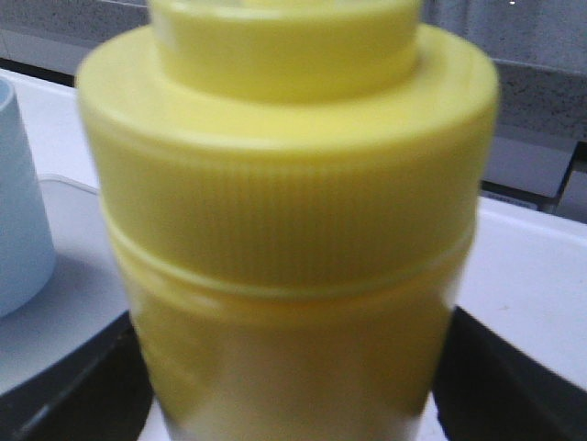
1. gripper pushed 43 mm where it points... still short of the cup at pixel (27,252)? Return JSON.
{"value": true}
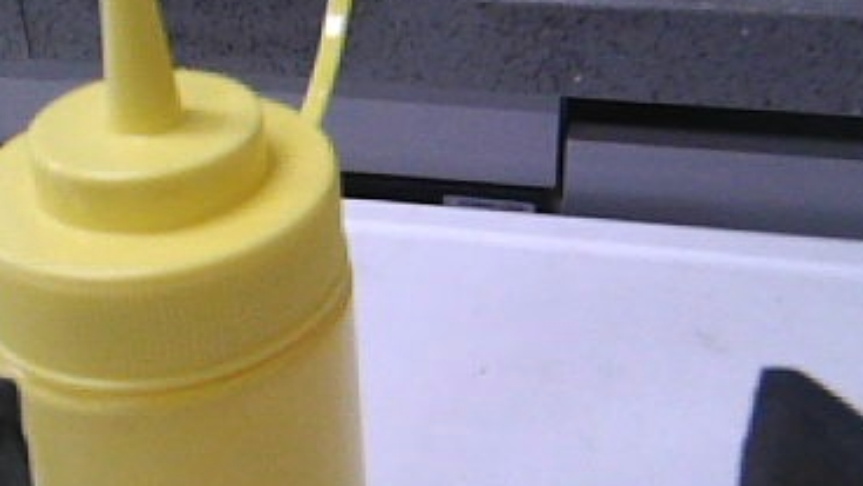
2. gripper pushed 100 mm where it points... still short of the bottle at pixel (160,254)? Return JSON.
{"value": false}
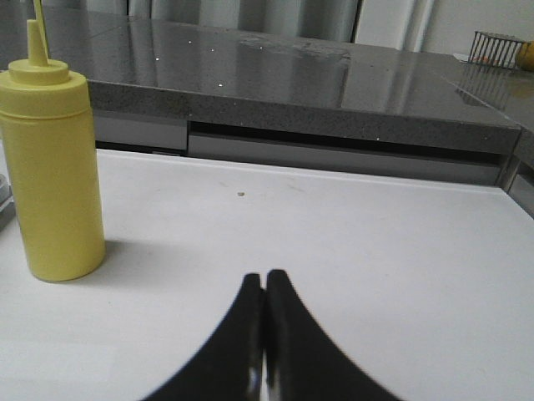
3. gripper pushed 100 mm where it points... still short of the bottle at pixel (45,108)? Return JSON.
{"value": true}
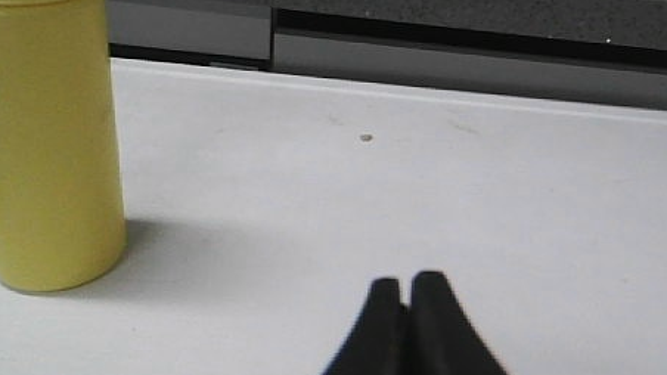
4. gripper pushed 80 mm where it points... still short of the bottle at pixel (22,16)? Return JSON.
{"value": true}
